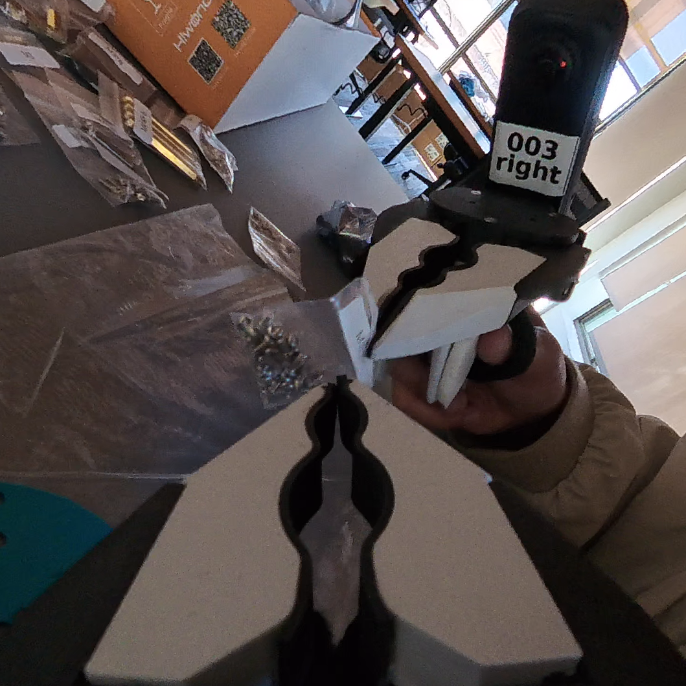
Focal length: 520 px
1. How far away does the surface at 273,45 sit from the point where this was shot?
32 cm
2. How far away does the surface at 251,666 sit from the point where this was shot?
6 cm
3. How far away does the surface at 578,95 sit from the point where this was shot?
24 cm
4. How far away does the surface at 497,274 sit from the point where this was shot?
20 cm
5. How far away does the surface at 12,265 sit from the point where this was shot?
18 cm
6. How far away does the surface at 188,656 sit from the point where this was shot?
6 cm
